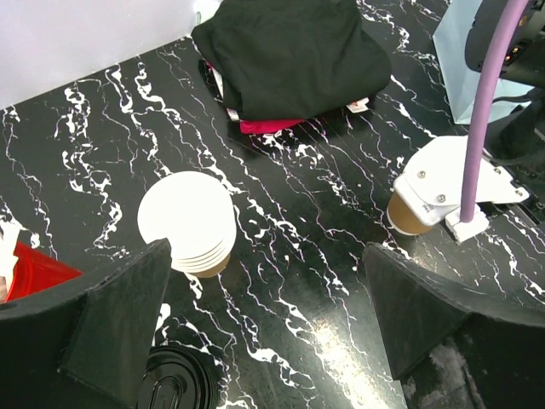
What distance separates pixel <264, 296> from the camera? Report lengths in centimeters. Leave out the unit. 41.9
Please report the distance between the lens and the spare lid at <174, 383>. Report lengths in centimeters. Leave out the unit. 31.5
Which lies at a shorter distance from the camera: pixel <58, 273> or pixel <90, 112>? pixel <58, 273>
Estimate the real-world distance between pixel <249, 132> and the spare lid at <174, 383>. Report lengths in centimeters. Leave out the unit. 34.8
